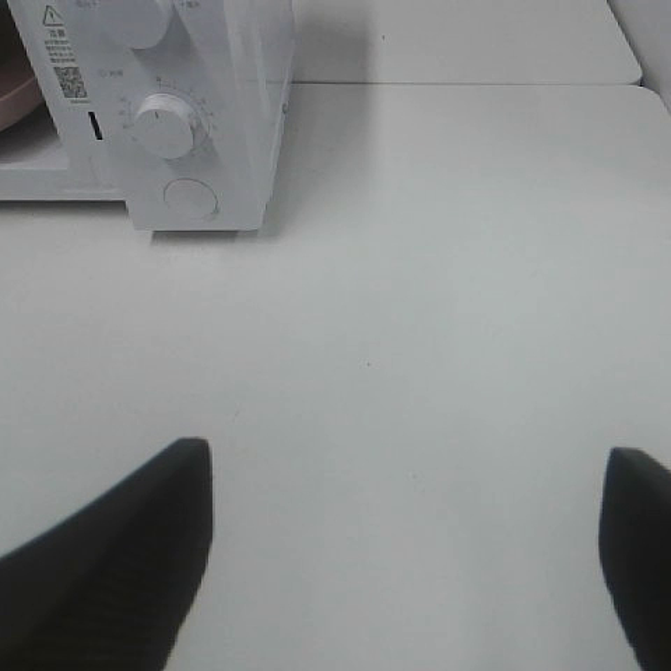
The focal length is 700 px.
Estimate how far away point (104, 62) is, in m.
0.408
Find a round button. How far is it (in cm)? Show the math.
Position in the image: (192, 199)
Edges: (164, 199), (215, 199)
Size in the image = 215 - 164 = 51 px
True size ≈ 3.5 cm
Depth = focal length · true size / size in the image = 700 · 3.5 / 51 = 48.0 cm
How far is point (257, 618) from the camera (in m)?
0.330
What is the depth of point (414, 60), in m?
0.705
